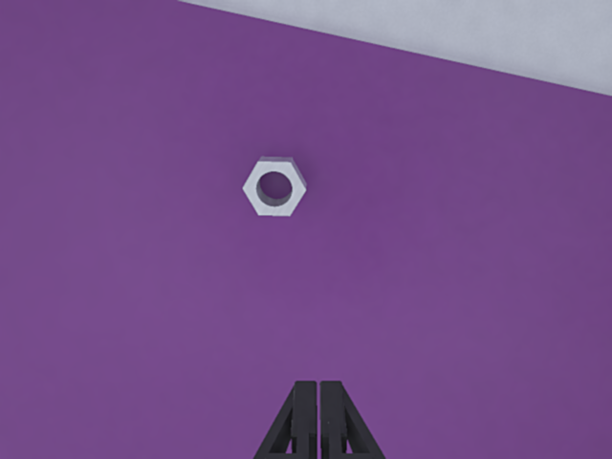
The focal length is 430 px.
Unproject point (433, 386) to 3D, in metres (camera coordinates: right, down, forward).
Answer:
(0.047, 0.058, 0.159)

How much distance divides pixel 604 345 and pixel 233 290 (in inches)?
5.16

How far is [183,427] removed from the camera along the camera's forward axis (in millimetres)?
167

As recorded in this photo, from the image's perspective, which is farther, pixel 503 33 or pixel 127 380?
pixel 127 380

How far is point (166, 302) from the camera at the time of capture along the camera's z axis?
14.9 cm

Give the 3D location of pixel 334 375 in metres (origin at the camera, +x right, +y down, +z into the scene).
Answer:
(0.010, 0.053, 0.158)

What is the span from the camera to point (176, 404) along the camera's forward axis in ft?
0.535

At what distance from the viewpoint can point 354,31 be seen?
4.78 inches

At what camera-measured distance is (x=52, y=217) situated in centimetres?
13.9

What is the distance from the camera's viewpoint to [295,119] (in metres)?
0.127

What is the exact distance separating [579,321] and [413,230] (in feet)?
0.224

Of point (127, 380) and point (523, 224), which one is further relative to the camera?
point (127, 380)

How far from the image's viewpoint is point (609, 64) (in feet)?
0.405

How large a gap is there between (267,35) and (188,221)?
6.1cm

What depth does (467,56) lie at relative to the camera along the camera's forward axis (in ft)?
0.405

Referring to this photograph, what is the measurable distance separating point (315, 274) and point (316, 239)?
0.013 m

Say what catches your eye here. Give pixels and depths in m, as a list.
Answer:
- nut (267,202): 0.130 m
